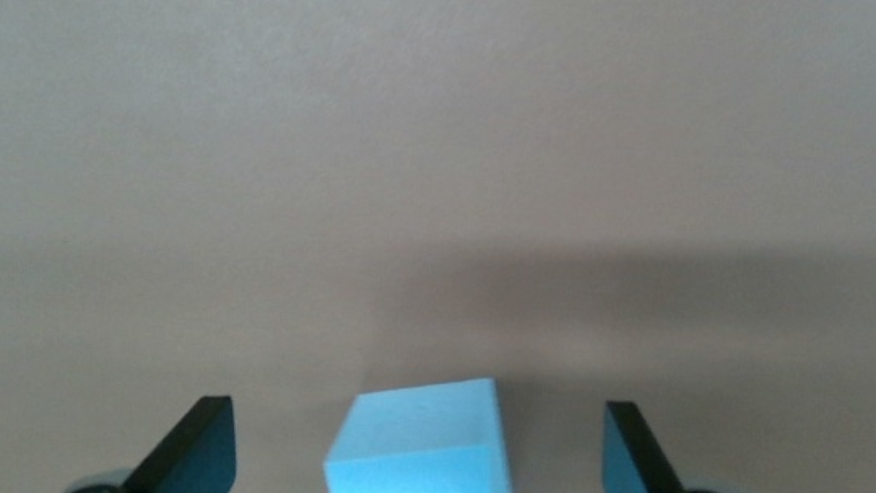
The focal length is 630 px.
1. Measure how far the light blue block at pixel x=416, y=466 is from the gripper's fingertips. Measure in inches. Roughly is fine. Format: JSON
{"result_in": 3}
